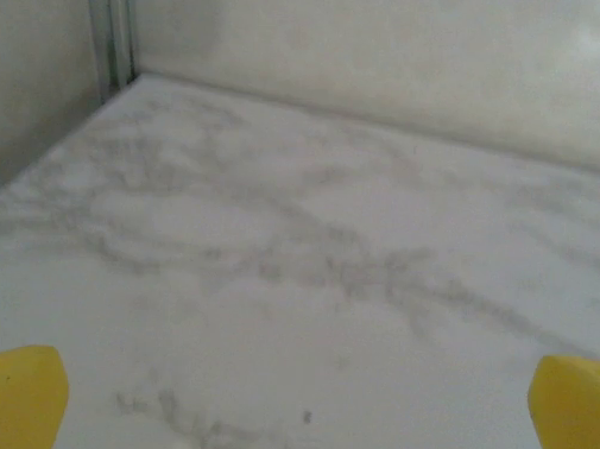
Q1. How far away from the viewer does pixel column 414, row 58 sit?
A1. ~0.442 m

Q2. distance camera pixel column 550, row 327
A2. ~0.283 m

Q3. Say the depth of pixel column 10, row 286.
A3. ~0.249 m

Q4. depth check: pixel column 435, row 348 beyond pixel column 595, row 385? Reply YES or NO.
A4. YES

